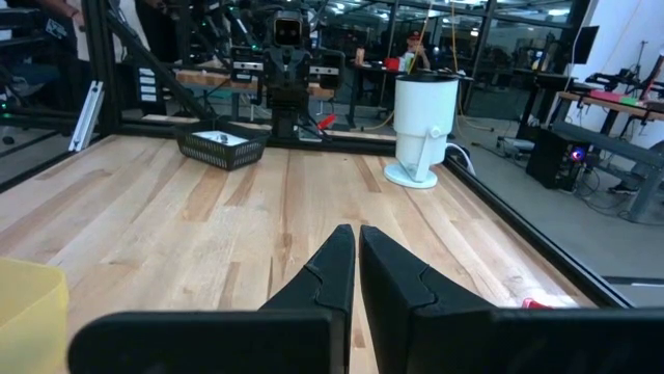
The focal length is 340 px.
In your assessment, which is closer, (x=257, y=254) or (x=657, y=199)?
(x=257, y=254)

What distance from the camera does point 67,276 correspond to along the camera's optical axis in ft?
1.057

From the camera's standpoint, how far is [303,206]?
0.510 m

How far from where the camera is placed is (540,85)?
3.567 metres

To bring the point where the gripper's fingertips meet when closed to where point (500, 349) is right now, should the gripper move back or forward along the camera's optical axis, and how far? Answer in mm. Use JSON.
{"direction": "back", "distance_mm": 72}

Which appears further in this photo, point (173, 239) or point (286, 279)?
point (173, 239)

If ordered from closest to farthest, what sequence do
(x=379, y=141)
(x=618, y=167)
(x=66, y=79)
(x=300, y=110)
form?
1. (x=300, y=110)
2. (x=379, y=141)
3. (x=66, y=79)
4. (x=618, y=167)

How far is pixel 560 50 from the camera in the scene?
11.691 feet

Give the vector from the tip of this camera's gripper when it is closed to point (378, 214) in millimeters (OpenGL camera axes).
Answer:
(61, -26, -403)

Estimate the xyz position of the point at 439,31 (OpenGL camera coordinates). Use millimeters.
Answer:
(1409, 1988, -4366)

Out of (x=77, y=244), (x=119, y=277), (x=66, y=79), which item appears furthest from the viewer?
(x=66, y=79)

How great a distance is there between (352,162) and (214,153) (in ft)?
0.903

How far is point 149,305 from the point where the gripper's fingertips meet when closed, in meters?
0.274

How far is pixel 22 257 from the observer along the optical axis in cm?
34.1

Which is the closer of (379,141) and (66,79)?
(379,141)

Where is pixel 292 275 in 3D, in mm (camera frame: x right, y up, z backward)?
(-42, -97, -362)

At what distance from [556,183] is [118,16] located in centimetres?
351.4

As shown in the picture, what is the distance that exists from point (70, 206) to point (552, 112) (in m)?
4.231

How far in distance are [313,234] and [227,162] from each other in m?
0.234

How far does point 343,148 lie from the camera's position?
30.07 inches

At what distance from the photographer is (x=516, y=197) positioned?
112.83 inches

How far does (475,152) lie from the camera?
12.997ft

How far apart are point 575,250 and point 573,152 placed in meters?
1.261

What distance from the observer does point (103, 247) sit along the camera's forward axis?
14.49 inches

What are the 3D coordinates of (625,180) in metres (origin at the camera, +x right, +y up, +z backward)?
(2.573, 0.039, -2.921)

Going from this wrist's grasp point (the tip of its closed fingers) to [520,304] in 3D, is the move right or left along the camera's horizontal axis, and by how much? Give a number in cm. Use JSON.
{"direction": "right", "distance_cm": 19.2}

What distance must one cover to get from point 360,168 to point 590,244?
2350 millimetres
